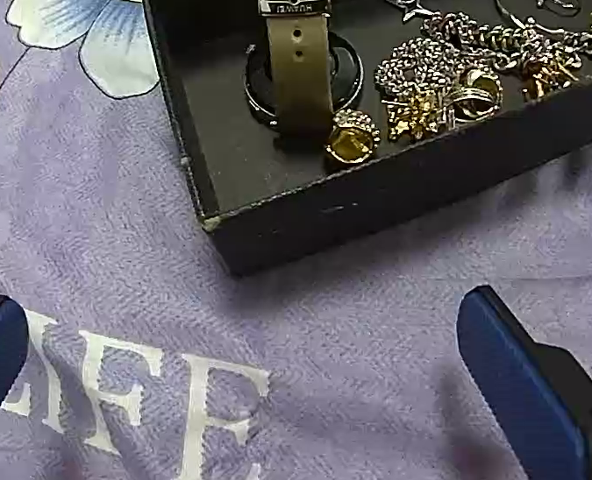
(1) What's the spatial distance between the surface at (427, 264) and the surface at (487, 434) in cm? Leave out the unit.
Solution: 5.4
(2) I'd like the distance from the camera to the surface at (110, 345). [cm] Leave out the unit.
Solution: 14.2
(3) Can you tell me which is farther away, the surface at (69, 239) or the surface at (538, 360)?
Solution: surface at (69, 239)
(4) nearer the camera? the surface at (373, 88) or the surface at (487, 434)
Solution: surface at (487, 434)
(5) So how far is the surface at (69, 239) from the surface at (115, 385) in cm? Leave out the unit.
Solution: 4.8
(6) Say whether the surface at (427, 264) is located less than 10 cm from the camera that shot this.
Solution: No
